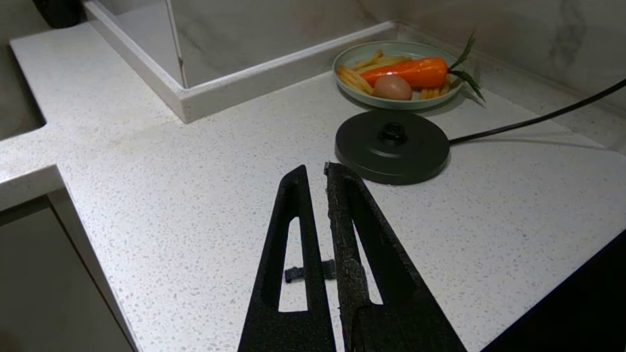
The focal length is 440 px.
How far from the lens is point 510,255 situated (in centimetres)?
43.6

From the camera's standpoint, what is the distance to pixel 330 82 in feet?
2.349

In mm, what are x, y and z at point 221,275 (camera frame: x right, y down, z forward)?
(-91, 98, 423)

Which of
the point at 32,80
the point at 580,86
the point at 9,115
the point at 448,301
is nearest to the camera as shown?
the point at 448,301

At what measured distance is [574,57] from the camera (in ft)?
1.923

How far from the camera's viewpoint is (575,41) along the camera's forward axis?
57.6 centimetres

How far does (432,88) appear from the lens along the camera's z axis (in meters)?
0.655

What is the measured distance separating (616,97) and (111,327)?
0.888m

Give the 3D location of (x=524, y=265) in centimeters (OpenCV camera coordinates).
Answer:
(20.3, 8.7, 42.5)

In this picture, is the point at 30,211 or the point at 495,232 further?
the point at 30,211

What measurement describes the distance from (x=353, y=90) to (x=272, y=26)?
0.500 ft

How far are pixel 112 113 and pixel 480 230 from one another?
53.2cm

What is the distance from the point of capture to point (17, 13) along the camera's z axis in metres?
0.906

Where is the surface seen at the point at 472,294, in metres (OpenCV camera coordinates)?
(0.145, 0.109, 0.403)

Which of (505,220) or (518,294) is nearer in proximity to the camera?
(518,294)

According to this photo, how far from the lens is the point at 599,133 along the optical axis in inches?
22.45

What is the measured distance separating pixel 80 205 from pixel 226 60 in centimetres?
28.3

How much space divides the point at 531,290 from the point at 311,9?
0.493m

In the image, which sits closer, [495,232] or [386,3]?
[495,232]

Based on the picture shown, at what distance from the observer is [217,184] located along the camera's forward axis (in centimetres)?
52.5

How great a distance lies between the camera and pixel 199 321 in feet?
1.260

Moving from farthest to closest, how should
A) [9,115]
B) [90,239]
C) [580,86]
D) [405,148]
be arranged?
[9,115] > [580,86] > [405,148] > [90,239]

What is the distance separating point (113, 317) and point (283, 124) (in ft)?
1.653
